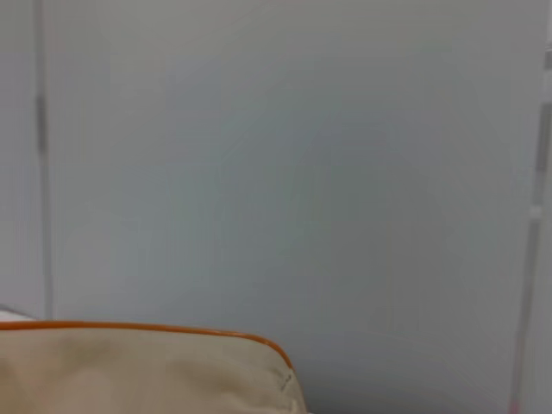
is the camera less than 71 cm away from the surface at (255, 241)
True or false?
true
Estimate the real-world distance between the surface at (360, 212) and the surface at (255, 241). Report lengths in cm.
8.8 cm
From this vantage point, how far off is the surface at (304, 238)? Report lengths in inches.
15.6 in
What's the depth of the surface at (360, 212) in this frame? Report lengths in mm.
378 mm
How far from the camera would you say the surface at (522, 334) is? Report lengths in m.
0.358 m
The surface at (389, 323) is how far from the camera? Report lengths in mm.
387 mm
